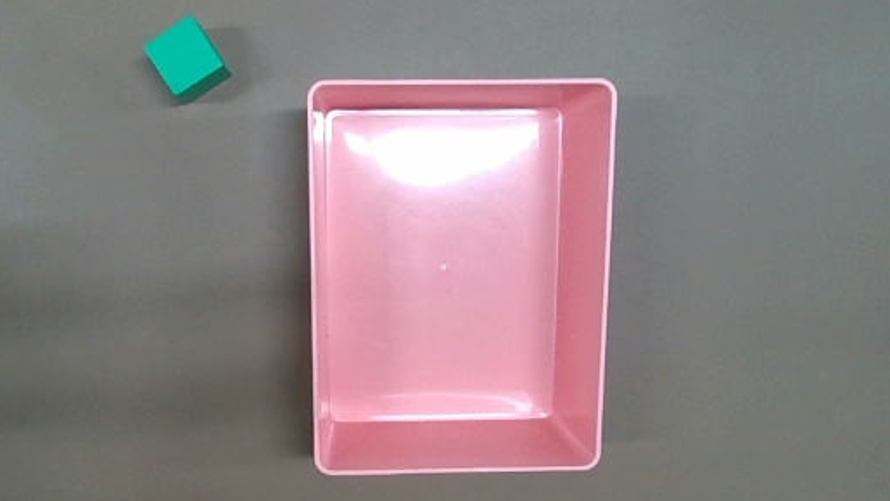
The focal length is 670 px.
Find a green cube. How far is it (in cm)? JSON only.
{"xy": [185, 56], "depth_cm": 55.4}
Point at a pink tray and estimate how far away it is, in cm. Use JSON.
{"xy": [462, 190], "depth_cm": 62.3}
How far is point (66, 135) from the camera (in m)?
0.611
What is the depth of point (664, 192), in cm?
62.4
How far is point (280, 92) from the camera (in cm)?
60.6
